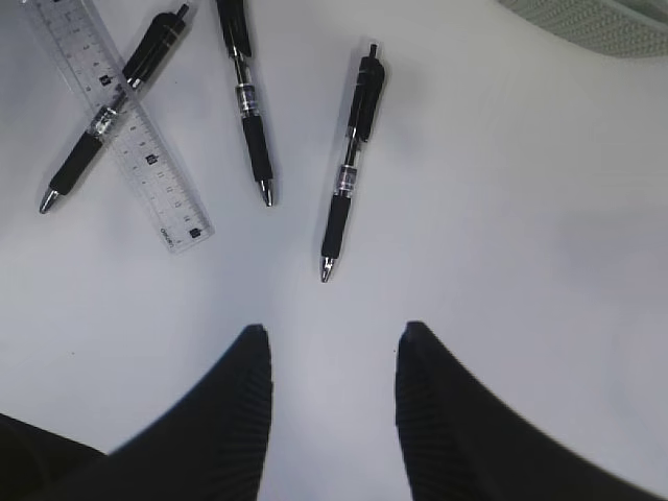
- Would you need to slide right to line up with the black pen at (372, 72)? Return a boolean.
= True
- In the image seen by the wrist camera, must the arm shift upward or downward to aim at the black pen at (372, 72)?
= up
- What's the approach-axis offset to the black pen at (372, 72) from the fingertips? I need it in m. Just the number.
= 0.217
